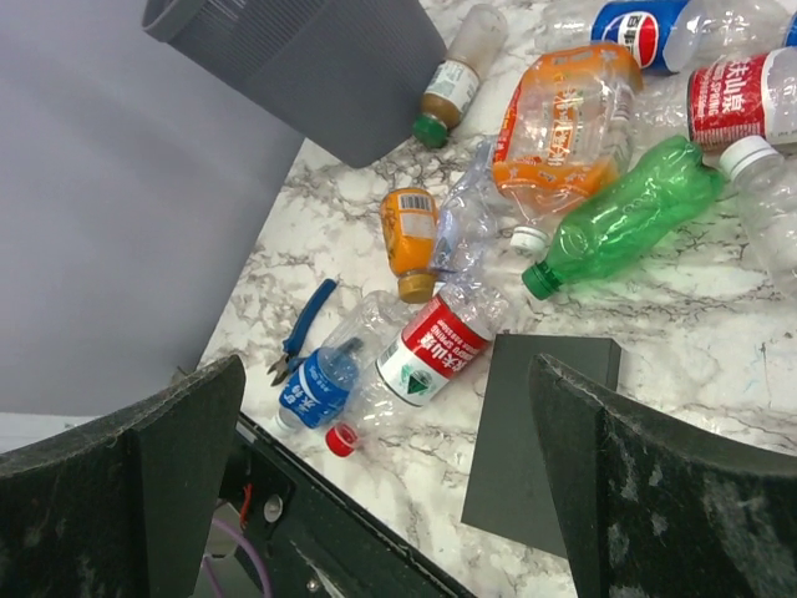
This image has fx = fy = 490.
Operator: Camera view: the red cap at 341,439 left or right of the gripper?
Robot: left
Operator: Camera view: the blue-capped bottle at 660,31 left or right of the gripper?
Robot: right
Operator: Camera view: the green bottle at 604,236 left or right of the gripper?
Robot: right
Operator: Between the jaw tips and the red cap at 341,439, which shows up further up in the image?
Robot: The jaw tips
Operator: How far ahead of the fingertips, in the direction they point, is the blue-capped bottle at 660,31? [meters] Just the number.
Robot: 0.351
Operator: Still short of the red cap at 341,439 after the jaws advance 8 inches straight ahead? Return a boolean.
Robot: False
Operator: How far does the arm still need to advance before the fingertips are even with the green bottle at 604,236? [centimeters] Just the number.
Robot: 19.4
